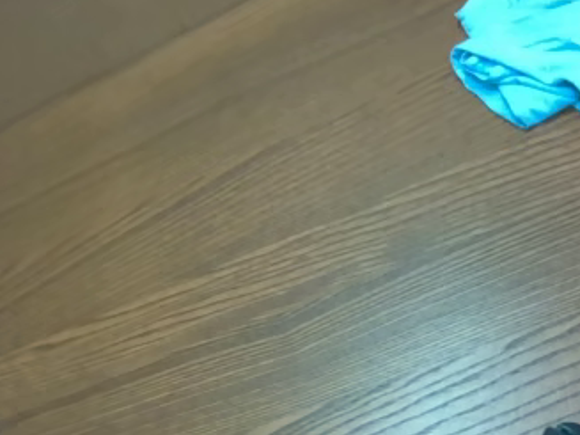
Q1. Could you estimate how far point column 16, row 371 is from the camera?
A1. 59.3 cm, roughly.

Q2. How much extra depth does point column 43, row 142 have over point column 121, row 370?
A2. About 22.9 cm.

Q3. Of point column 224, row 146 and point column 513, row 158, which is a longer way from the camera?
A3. Point column 224, row 146.

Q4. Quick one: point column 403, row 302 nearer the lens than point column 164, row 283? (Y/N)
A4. Y

